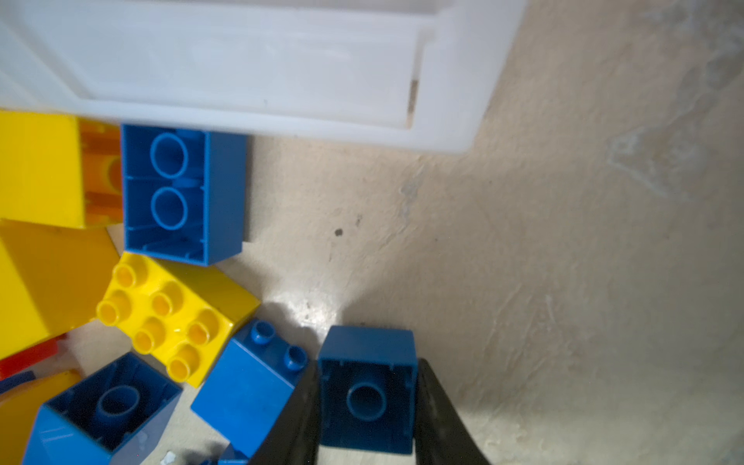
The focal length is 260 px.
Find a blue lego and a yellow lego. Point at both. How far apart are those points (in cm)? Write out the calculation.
Blue lego: at (184, 168), depth ≈ 8.6 cm
Yellow lego: at (179, 307), depth ≈ 9.5 cm
Difference in the image plane ≈ 4.6 cm
Depth difference = 9.5 − 8.6 = 0.9 cm
Distance = √(difference in the image plane² + depth difference²) = √(4.6² + 0.9²) = 4.7 cm
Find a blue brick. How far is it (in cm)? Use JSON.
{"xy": [241, 399], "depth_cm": 10.1}
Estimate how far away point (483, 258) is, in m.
0.098
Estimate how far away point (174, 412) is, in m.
0.128
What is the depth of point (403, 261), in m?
0.102
